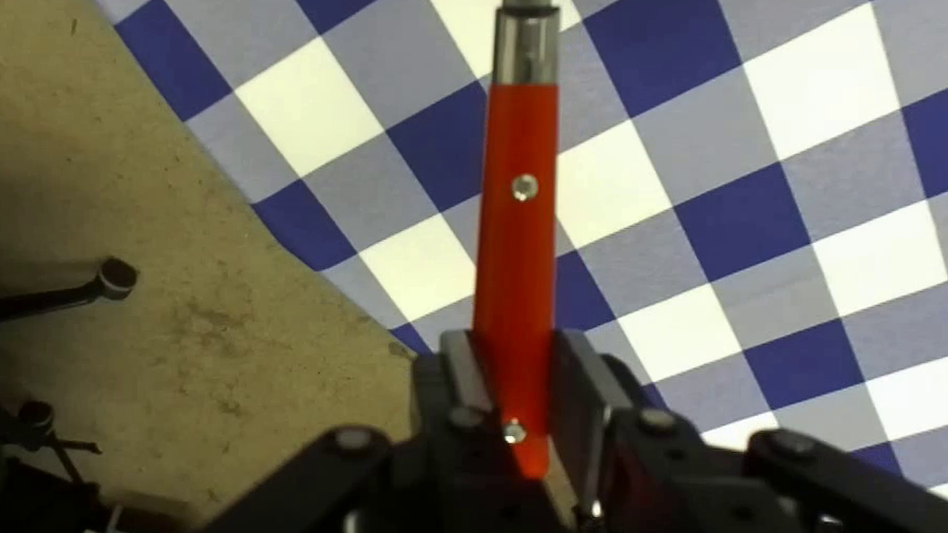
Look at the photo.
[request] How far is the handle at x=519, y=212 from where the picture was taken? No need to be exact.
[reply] ~15 centimetres
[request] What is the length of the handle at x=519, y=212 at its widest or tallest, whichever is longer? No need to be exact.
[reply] ~7 centimetres
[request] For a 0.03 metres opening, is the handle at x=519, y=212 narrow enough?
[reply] yes
